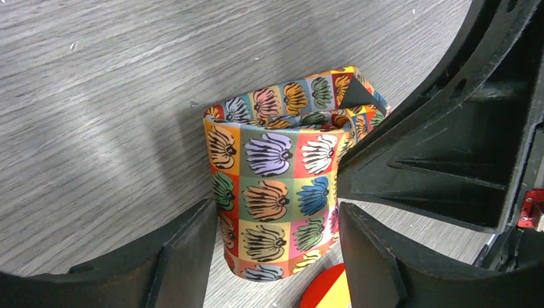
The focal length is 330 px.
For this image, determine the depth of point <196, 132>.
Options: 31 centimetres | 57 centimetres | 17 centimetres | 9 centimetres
17 centimetres
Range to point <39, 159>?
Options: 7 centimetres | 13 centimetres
13 centimetres
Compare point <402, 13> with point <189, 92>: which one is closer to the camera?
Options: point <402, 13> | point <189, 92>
point <189, 92>
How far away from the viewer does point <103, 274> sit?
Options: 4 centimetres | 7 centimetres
7 centimetres
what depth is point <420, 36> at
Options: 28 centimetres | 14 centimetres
28 centimetres
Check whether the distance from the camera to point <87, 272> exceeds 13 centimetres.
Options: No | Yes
No
